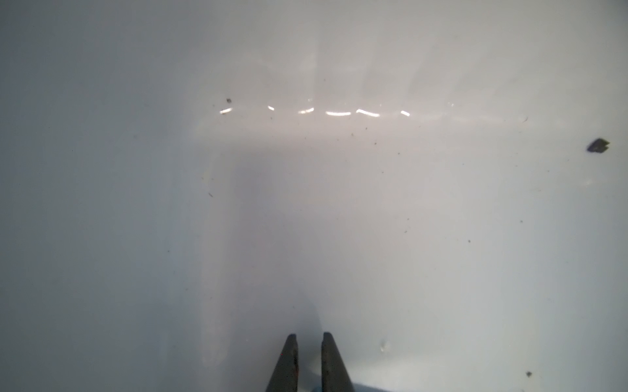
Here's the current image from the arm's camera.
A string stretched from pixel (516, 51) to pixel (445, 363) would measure 126 millimeters.
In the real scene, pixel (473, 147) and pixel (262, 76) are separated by 108 millimeters, point to point.
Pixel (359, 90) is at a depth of 96 millimeters.
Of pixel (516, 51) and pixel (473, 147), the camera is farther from pixel (473, 147).
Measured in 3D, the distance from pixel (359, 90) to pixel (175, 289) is 111 millimeters.
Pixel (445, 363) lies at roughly 102 millimeters from the camera.
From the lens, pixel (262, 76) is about 85 millimeters away.
